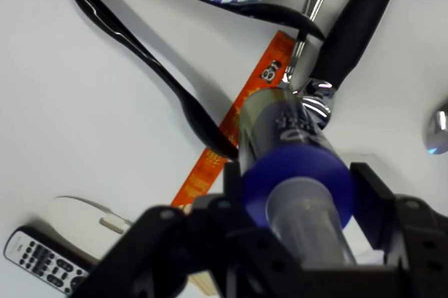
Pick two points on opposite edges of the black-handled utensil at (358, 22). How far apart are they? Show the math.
Physical size ≈ 3.2 cm
Edges: (341, 13), (374, 31)
Size in the image = √((374 − 341)² + (31 − 13)²) = 38 px
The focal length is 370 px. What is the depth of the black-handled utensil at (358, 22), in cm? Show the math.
Depth = focal length × physical size / size in the image = 370 × 3.2 / 38 = 31.2 cm
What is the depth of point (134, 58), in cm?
37.0
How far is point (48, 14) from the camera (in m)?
0.363
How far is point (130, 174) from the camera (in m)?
0.413
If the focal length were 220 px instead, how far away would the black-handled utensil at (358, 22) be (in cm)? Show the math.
Depth = focal length × physical size / size in the image = 220 × 3.2 / 38 = 18.5 cm
